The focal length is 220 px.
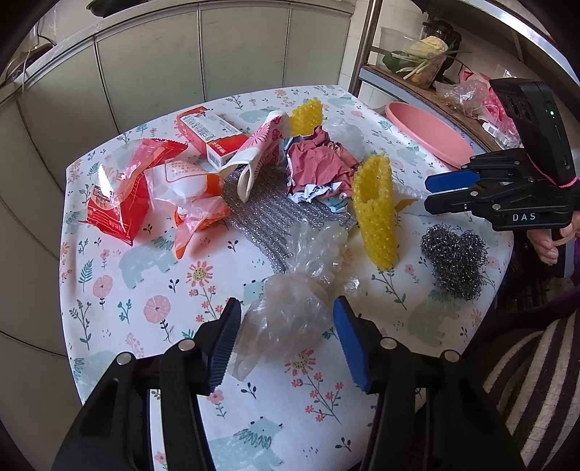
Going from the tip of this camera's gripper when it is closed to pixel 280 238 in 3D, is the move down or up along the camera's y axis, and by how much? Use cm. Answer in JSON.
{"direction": "up", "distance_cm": 4.1}

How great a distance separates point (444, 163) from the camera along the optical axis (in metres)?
0.288

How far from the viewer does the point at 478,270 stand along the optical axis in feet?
0.462

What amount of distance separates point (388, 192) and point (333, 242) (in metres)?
0.050

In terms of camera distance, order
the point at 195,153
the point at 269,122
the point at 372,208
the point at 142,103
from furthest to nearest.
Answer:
the point at 142,103 > the point at 195,153 > the point at 269,122 > the point at 372,208

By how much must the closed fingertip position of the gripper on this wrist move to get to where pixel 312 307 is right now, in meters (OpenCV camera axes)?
(0.014, 0.000, -0.008)

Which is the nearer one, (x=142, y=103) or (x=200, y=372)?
(x=200, y=372)

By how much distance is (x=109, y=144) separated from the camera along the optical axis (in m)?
0.223

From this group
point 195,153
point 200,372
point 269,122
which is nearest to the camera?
point 200,372

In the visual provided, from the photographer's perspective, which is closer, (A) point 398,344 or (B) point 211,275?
(A) point 398,344

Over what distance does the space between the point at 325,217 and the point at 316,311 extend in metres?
0.086

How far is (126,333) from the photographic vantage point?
0.123m

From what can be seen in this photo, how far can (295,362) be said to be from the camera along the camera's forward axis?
0.129m

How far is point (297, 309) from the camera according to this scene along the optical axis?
12.0cm

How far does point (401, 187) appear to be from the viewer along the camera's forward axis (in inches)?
7.09

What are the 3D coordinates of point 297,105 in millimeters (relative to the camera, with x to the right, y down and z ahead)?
(15, -233, 318)

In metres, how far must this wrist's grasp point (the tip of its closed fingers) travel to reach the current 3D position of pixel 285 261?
0.036

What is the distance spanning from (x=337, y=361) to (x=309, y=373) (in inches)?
0.79

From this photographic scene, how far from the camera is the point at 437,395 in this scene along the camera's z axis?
5.1cm

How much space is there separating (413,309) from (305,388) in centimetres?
10.2

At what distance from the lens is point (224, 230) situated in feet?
0.585

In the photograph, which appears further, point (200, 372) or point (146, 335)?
point (146, 335)

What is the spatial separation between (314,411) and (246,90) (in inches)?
43.87

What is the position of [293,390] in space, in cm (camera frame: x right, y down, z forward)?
(0.3, 8.9, 11.9)

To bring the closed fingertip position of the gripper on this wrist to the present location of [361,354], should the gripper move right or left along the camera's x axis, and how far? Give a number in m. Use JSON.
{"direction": "right", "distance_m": 0.027}

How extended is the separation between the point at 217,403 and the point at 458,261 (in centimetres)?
20.2

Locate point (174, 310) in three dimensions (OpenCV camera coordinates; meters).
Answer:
(-0.080, 0.045, 0.139)
